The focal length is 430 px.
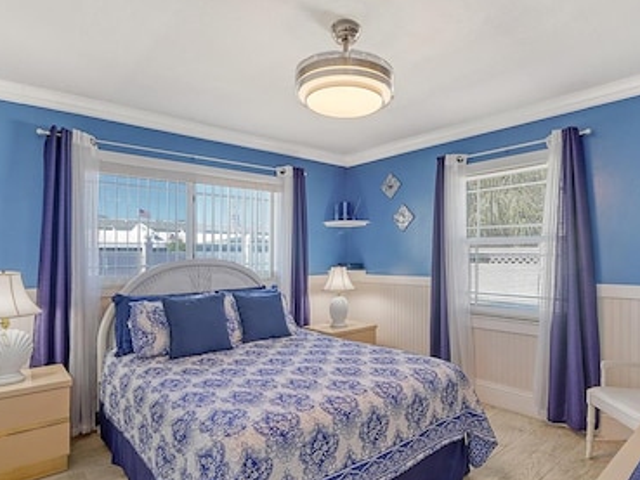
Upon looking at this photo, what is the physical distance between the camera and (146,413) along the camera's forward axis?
2.19m

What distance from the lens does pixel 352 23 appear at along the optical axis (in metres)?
2.23

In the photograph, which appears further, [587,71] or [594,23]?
[587,71]

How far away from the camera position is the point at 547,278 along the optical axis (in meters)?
3.18

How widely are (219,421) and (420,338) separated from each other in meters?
2.90

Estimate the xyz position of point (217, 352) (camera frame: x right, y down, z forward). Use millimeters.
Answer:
(-679, 771, 2919)

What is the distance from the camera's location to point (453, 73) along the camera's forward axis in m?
2.84

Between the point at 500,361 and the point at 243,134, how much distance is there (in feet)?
10.4

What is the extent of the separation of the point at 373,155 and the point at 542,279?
231cm

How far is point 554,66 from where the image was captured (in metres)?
2.69

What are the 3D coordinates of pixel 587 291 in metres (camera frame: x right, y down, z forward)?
(1.94, 0.38, 2.94)

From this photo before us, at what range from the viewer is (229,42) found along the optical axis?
8.32 ft

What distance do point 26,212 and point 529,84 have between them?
3.66 metres

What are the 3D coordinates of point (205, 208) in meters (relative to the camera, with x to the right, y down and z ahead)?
(-1.03, -0.27, 4.08)

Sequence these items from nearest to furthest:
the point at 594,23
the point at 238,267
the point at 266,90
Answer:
the point at 594,23 < the point at 266,90 < the point at 238,267

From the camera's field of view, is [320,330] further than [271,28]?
Yes

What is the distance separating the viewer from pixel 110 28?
2442 millimetres

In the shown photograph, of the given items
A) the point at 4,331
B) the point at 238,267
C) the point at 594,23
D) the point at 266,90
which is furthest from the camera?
the point at 238,267

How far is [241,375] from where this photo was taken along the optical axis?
7.91ft

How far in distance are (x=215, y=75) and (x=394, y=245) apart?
2480 millimetres

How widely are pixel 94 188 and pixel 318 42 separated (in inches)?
81.1

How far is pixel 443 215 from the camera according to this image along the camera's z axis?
154 inches

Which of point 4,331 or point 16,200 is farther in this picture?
point 16,200
